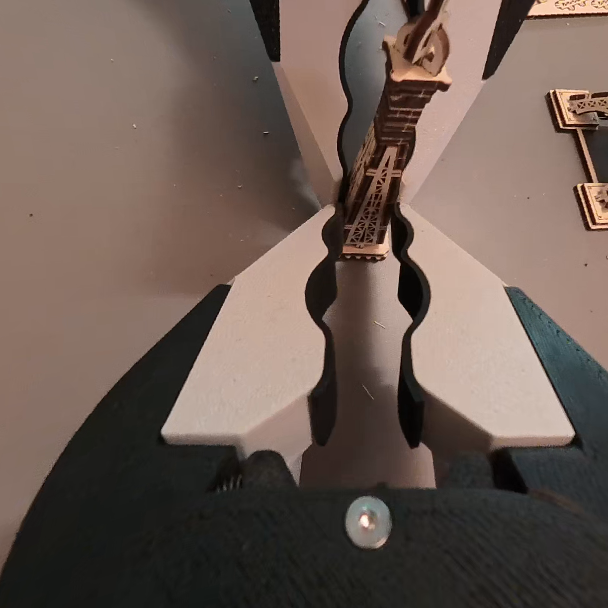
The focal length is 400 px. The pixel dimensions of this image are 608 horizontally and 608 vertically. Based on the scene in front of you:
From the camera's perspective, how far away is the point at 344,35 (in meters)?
0.110

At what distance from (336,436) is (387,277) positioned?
66 mm

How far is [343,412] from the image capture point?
160 mm

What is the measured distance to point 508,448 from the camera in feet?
0.203

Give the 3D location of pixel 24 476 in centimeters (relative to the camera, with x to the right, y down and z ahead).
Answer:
(-8.4, 5.1, 15.4)

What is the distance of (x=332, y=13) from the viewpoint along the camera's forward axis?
10.5 cm

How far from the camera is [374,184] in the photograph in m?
0.124

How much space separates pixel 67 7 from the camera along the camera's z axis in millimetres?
188

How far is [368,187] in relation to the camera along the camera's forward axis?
12.5 cm

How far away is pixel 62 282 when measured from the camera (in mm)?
166

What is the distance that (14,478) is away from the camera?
154 millimetres

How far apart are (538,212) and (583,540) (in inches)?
6.81

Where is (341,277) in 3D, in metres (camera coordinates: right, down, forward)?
(0.019, -0.013, 0.169)

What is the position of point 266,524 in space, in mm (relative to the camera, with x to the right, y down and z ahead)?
(-3, 26, 56)
